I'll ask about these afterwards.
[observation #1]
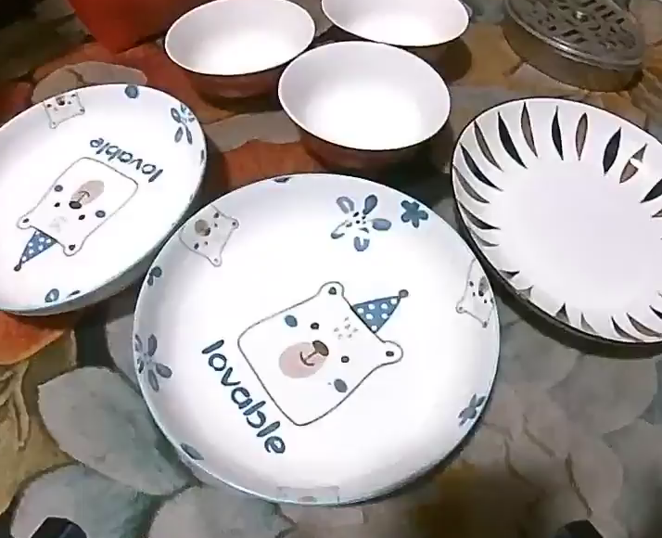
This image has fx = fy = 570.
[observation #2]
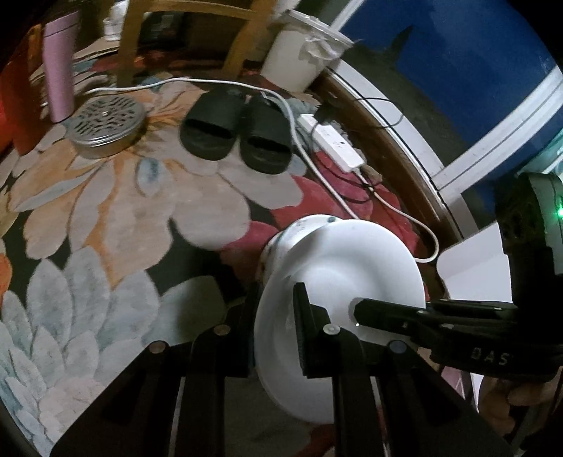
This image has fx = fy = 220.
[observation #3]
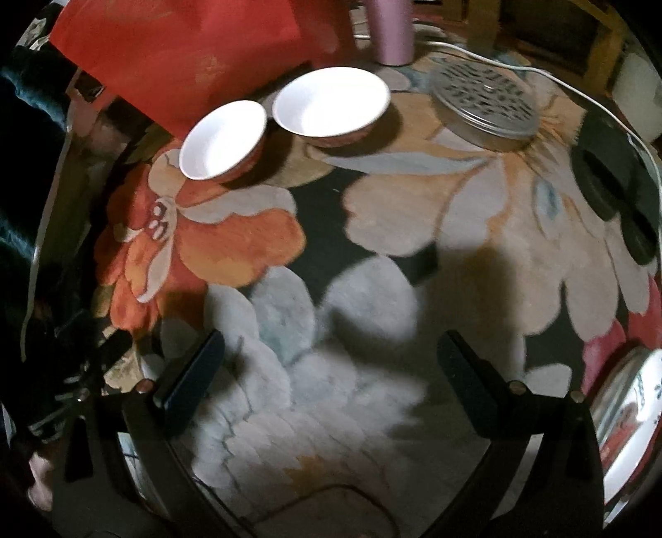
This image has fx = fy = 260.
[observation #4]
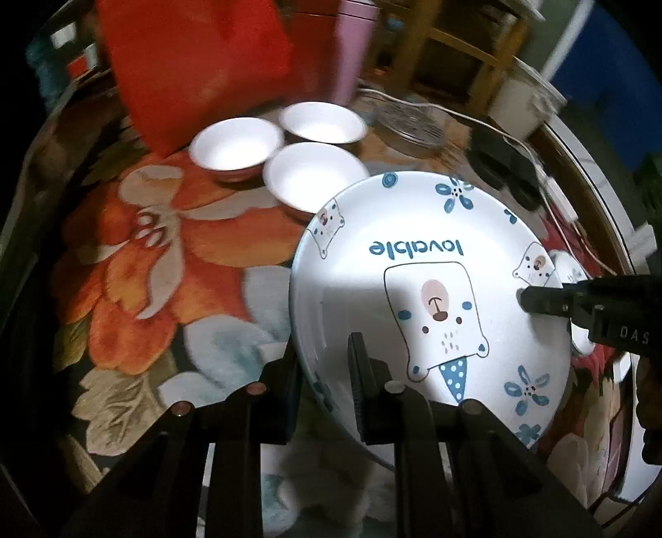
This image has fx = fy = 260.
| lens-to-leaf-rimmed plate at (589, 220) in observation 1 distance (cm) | 36.5 |
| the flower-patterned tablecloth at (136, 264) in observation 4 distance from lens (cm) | 22.5 |
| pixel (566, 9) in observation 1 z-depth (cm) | 46.6 |
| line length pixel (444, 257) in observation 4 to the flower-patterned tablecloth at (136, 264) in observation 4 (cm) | 30.1 |
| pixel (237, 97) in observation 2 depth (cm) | 32.6 |
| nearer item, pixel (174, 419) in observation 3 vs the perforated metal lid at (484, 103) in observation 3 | pixel (174, 419) in observation 3 |
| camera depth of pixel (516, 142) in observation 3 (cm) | 19.2 |
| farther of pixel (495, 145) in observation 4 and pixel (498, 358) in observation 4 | pixel (495, 145) in observation 4 |
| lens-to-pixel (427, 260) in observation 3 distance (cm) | 20.4 |
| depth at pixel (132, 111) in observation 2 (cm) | 24.1 |
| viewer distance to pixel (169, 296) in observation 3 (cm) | 25.2 |
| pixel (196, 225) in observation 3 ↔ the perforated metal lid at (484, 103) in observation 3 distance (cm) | 34.9 |
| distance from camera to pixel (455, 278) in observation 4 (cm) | 15.5 |
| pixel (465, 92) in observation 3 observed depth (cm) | 19.8 |
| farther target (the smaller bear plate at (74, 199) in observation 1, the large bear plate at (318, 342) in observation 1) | smaller bear plate |
